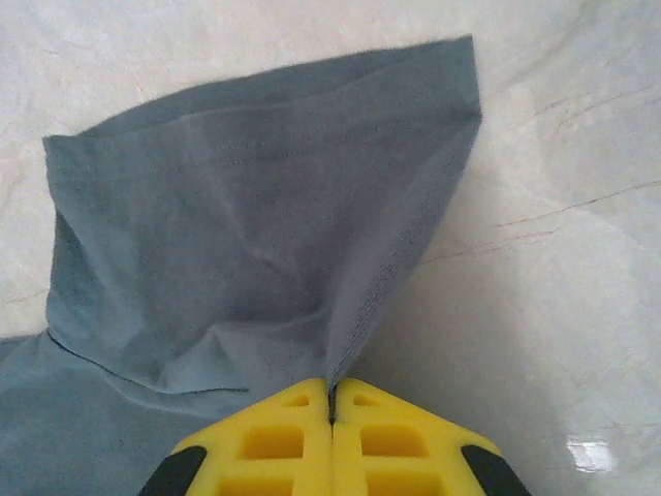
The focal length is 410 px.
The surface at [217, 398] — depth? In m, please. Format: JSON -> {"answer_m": 0.189}
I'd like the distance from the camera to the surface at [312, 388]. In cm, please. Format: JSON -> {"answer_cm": 8.5}
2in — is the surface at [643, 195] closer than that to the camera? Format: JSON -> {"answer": false}
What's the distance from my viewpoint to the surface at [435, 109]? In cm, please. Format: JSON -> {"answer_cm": 15.0}
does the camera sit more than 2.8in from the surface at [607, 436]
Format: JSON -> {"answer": true}
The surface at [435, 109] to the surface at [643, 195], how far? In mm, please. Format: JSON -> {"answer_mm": 77}
